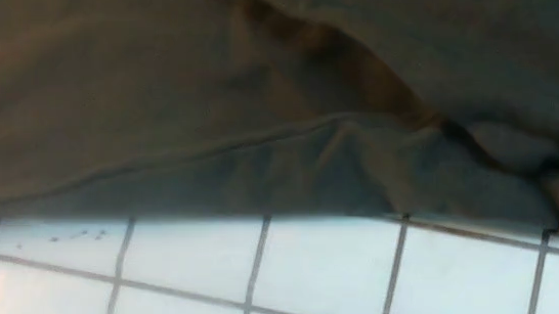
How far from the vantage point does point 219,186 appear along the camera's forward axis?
0.333m

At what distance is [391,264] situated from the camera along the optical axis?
31.8cm

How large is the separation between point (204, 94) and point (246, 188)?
0.124 ft

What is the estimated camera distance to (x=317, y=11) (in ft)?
1.102

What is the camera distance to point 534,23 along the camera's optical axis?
1.034 ft

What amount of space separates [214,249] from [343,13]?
3.75 inches

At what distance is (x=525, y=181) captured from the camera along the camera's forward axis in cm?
30.2

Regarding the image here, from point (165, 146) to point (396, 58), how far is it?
0.088m

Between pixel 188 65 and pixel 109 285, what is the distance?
8.4cm

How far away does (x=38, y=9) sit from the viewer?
365mm

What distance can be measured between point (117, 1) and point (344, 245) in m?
0.125

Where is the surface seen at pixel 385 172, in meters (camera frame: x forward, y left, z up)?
(0.312, -0.036, -0.005)

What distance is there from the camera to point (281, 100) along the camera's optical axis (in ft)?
1.086

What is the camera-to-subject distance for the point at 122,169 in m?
0.342

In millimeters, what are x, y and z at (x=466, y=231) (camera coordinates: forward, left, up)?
(315, -64, -26)

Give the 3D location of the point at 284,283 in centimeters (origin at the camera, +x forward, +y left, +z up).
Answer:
(32.5, -0.1, -4.4)

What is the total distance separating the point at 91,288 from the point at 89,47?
8.9 centimetres

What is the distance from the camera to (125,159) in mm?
343
